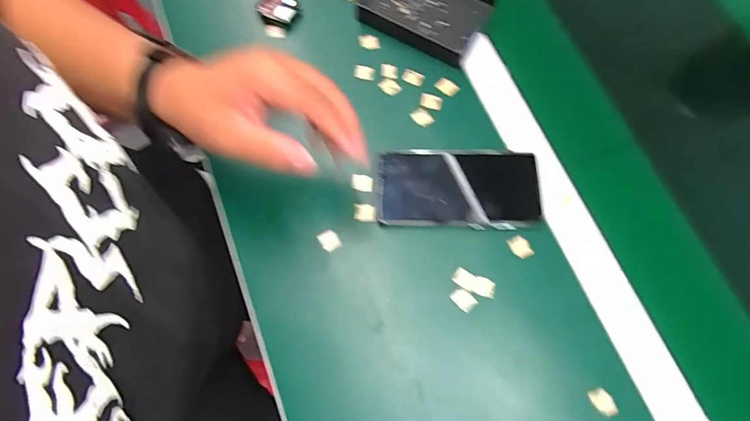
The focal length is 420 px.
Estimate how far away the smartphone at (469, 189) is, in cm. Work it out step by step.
Edge pixels: (376, 188), (540, 190)
Physical size across the view ~ 16.3 cm
Size in the image = sqrt((540 - 376)**2 + (190 - 188)**2) = 164 px
Depth = focal length * physical size / size in the image = 420 * 16.3 / 164 = 41.7 cm
